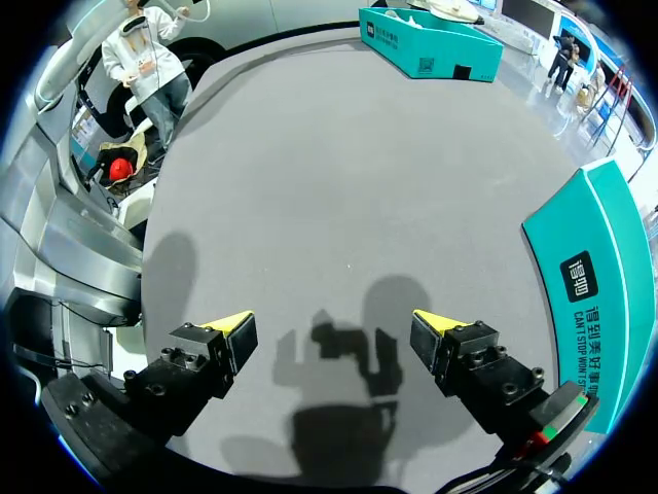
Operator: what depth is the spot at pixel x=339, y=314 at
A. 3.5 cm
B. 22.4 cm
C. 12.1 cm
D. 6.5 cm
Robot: B. 22.4 cm
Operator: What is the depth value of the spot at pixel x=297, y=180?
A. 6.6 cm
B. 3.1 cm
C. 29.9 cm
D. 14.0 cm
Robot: C. 29.9 cm
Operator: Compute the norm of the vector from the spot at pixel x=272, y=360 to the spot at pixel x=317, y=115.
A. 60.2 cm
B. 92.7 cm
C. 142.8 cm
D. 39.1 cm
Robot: D. 39.1 cm
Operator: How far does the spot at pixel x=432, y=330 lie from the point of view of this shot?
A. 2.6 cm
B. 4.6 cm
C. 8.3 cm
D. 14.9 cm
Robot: C. 8.3 cm
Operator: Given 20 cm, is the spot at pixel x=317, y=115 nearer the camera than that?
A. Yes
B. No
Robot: B. No
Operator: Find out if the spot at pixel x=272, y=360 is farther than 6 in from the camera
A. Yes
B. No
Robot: A. Yes
